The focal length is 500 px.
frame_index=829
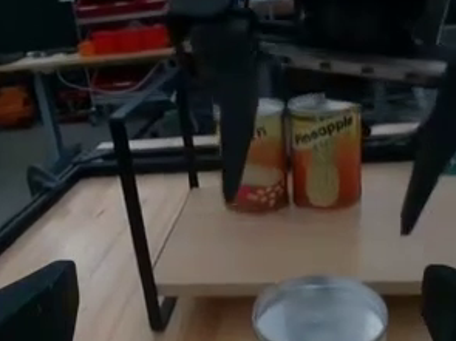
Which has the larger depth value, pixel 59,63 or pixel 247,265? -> pixel 59,63
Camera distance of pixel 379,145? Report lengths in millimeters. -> 685 mm
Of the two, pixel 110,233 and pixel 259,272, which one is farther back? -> pixel 110,233
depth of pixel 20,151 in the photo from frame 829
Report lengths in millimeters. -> 4074 mm
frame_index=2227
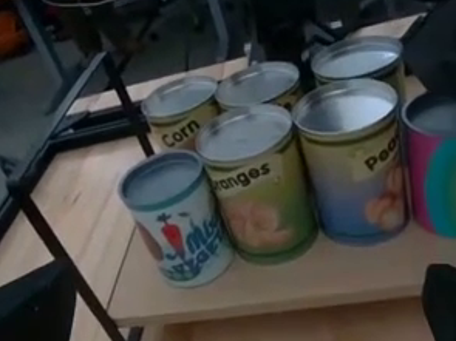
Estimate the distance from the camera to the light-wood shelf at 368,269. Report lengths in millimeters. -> 342 mm
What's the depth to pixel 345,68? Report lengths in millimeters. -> 378 mm
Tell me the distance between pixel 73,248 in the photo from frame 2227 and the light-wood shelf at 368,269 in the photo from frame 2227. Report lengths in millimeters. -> 332 mm
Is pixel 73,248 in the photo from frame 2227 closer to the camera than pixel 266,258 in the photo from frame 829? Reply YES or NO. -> NO
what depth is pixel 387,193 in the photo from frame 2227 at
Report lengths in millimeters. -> 337 mm
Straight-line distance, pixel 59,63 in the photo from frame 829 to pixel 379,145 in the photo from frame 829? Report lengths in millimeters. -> 2925 mm
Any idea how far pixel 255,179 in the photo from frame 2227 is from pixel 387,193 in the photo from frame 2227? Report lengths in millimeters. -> 90 mm
